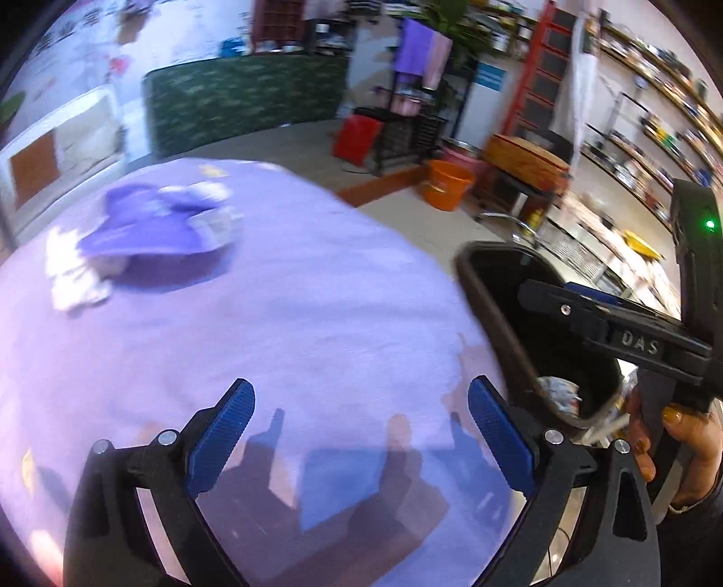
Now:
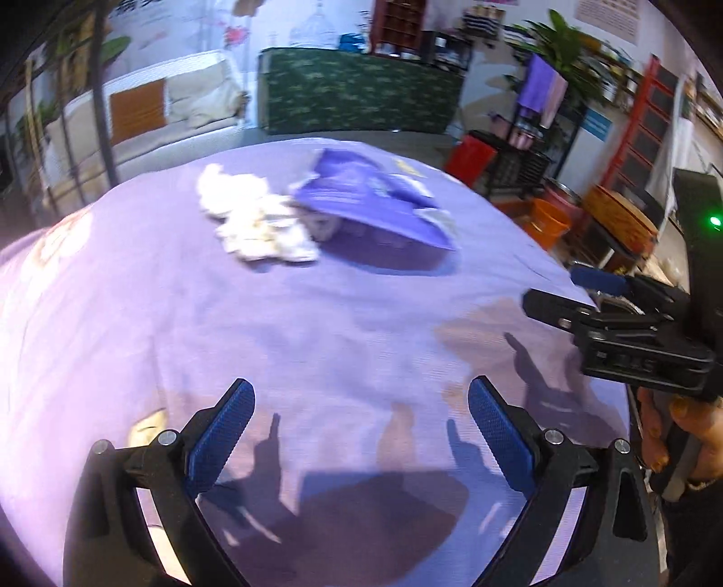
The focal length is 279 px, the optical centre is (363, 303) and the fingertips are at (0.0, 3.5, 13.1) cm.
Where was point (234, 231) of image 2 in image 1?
[57, 288]
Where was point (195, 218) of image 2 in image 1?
[41, 281]
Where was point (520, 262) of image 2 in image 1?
[315, 237]
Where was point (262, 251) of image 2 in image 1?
[70, 301]
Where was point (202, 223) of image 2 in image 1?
[45, 284]
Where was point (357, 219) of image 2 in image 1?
[119, 252]
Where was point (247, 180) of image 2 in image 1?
[67, 238]
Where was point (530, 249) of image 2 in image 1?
[334, 216]
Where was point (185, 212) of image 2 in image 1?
[35, 277]
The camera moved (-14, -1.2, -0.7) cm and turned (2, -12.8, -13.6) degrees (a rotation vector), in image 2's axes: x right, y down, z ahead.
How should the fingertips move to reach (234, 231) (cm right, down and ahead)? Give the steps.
In image 1: (57, 288)
Lens distortion: too large to triangulate
Depth ≈ 21.5 cm
Right of the camera ≈ -11.1 cm
Down from the camera ≈ -6.2 cm
From the fingertips = (right, down, depth) - fingertips = (-11.1, -6.2, 21.5) - (0.0, 3.5, 13.1) = (-11.1, -9.7, 8.4) cm
Between the fingers? no
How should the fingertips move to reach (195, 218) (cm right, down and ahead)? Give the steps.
In image 1: (41, 281)
Lens distortion: too large to triangulate
Depth ≈ 23.8 cm
Right of the camera ≈ -17.2 cm
Down from the camera ≈ -8.8 cm
From the fingertips = (right, down, depth) - fingertips = (-17.2, -8.8, 23.8) - (0.0, 3.5, 13.1) = (-17.2, -12.3, 10.7) cm
Between the fingers? no
